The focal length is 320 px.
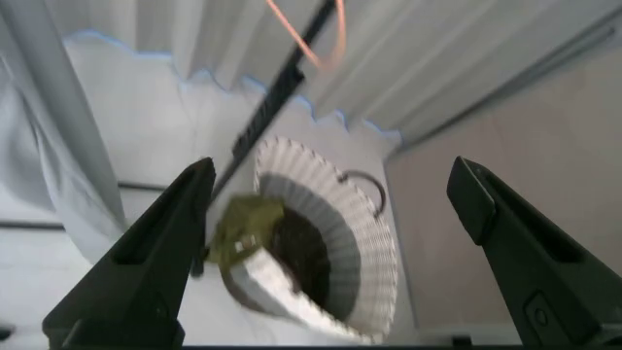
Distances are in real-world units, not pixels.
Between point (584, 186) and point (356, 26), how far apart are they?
867 millimetres

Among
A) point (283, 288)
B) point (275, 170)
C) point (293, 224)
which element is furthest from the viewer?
point (293, 224)

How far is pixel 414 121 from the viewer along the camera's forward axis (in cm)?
156.8

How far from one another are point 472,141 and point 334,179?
70.9 centimetres

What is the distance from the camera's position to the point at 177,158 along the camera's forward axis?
108.9 cm

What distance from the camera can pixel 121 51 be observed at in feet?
3.770

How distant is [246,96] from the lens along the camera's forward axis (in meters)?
1.326

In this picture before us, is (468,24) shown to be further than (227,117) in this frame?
No

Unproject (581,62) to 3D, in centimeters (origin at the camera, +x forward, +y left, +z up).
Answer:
(97.9, -85.7, 35.7)

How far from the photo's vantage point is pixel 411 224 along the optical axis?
4.558 ft

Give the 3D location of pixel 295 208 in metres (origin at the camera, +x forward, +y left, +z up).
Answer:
(1.016, 0.042, -0.103)

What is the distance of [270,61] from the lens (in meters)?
1.239

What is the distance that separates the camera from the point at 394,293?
0.770m

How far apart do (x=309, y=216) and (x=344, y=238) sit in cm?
14.0

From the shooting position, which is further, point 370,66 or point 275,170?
point 370,66

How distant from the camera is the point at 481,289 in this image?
43.39 inches

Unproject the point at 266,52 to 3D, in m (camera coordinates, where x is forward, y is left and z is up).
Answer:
(1.199, 0.161, 0.469)

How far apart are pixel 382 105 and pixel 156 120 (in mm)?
942

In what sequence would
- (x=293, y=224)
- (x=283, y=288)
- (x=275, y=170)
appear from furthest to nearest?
(x=293, y=224), (x=275, y=170), (x=283, y=288)

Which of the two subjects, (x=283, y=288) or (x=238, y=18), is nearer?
(x=283, y=288)

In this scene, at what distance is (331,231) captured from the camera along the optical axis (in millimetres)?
980

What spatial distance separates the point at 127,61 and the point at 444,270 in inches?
56.31

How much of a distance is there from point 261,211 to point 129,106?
760 millimetres
